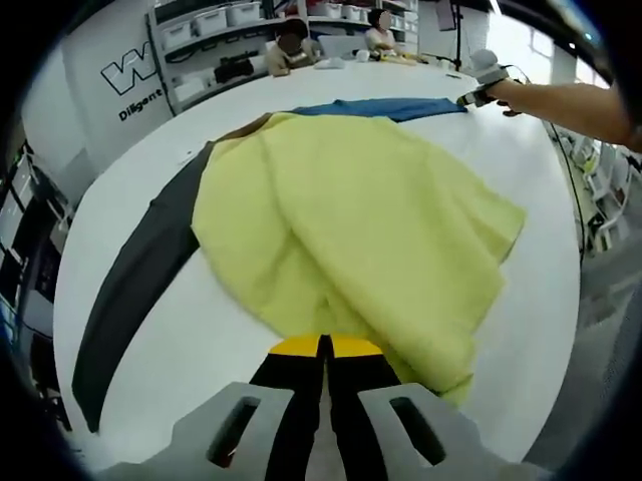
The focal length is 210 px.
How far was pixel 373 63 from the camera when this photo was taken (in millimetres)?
859

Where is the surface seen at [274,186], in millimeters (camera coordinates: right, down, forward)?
(-48, -50, 190)

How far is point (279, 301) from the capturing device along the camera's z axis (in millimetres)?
134

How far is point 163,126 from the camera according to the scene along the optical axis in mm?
567

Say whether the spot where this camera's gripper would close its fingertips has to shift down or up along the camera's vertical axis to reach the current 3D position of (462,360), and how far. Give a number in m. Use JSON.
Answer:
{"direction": "down", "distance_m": 0.019}

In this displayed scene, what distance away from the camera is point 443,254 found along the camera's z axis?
0.140 metres

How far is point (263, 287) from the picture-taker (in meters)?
0.140

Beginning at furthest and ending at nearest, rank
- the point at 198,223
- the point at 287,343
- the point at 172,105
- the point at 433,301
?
the point at 172,105 → the point at 198,223 → the point at 433,301 → the point at 287,343

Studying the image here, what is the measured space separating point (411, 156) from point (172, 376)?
1.019 ft

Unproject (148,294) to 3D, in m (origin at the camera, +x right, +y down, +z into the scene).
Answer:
(-0.164, 0.050, 0.143)

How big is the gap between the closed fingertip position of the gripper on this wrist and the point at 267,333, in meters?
0.037

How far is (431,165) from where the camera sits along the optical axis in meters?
0.207

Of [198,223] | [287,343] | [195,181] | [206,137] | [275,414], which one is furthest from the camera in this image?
[206,137]

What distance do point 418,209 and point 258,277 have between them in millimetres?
135

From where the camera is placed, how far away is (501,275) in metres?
0.126

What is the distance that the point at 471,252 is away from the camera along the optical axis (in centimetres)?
13.4

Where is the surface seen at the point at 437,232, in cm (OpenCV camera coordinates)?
(8.6, -0.6, 14.8)

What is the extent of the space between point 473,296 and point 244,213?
0.656ft

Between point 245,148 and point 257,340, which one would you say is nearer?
point 257,340

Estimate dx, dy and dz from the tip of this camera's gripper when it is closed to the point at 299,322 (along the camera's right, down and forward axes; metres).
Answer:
(-0.014, 0.000, 0.001)

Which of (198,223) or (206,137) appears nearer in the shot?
(198,223)

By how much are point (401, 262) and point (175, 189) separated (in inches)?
11.41

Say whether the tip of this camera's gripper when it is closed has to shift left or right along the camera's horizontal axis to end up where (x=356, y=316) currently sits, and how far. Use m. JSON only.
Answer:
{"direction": "right", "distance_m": 0.021}

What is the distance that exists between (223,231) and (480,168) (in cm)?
30.9

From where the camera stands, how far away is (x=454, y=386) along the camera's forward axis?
8.6cm

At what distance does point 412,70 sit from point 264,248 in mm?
1125
